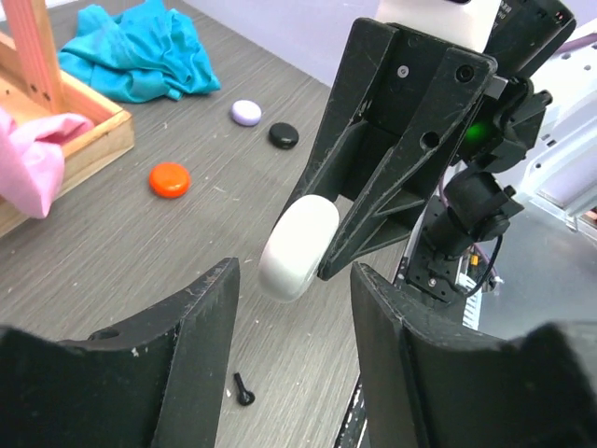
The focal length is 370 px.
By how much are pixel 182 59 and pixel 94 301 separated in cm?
40.4

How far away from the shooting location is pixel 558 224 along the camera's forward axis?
27.94 inches

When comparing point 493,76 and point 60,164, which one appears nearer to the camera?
point 493,76

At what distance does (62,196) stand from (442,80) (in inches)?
16.55

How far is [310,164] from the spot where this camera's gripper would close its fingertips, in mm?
54

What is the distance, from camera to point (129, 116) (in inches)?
17.54

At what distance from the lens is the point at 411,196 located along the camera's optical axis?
0.660 feet

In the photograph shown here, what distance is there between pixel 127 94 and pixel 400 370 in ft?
1.871

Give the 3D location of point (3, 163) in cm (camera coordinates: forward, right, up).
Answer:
(24.9, -20.4, 4.2)

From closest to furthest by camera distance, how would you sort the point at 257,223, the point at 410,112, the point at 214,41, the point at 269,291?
1. the point at 269,291
2. the point at 410,112
3. the point at 257,223
4. the point at 214,41

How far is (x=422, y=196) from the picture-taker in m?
0.202

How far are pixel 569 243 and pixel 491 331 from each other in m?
0.334

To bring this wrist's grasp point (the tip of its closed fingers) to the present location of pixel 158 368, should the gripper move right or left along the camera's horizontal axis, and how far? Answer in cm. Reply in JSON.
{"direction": "left", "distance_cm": 1.9}

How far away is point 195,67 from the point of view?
57.5 cm

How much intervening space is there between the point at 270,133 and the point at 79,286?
0.342 metres

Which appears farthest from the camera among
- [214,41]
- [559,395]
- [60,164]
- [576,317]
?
[214,41]

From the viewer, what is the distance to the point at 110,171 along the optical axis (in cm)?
45.6

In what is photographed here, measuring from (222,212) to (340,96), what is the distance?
0.318 metres

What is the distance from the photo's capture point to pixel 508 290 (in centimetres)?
55.4

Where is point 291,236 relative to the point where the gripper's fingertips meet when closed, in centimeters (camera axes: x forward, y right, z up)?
(-0.7, -0.1, 1.2)

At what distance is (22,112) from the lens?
1.506ft

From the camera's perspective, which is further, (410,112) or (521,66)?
(521,66)

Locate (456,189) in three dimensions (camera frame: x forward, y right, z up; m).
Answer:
(0.468, 0.203, 0.045)

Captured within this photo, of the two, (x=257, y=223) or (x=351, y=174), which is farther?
(x=257, y=223)

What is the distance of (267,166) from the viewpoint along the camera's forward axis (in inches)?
21.60

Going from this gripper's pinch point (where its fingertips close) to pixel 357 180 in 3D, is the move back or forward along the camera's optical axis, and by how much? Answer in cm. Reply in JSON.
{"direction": "forward", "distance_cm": 7.6}

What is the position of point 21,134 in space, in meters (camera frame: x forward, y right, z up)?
(0.364, -0.279, 0.091)
